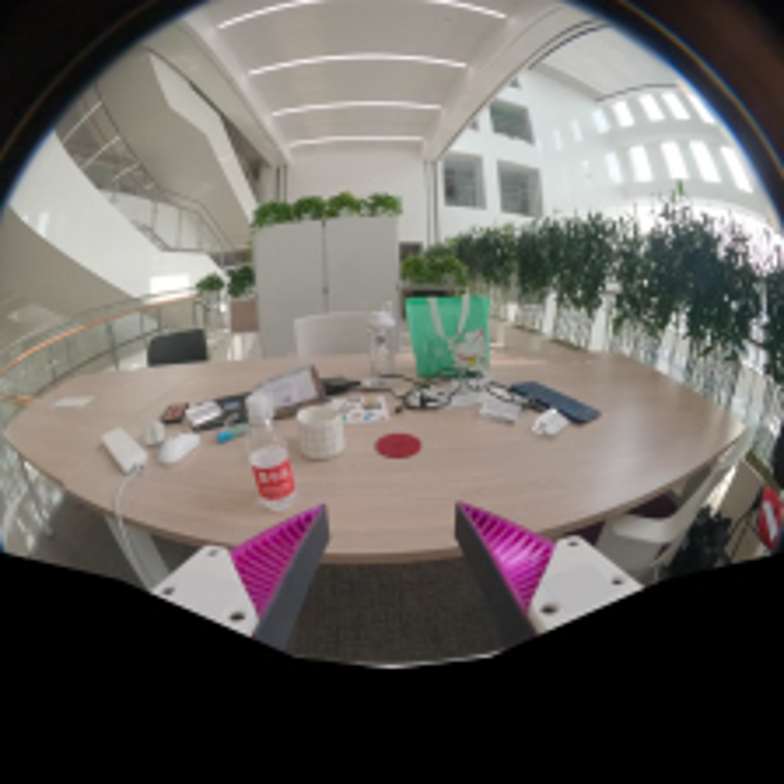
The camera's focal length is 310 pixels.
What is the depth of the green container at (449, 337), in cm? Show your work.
True size ≈ 24.3 cm
Opposite edges: (412, 338), (489, 333)
Apparent size = √((489 − 412)² + (338 − 333)²) = 77 px
Distance = focal length × true size / apparent size = 310 × 24.3 / 77 = 97.8 cm
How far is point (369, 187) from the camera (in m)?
6.23
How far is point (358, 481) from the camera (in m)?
0.49
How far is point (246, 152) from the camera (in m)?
4.98
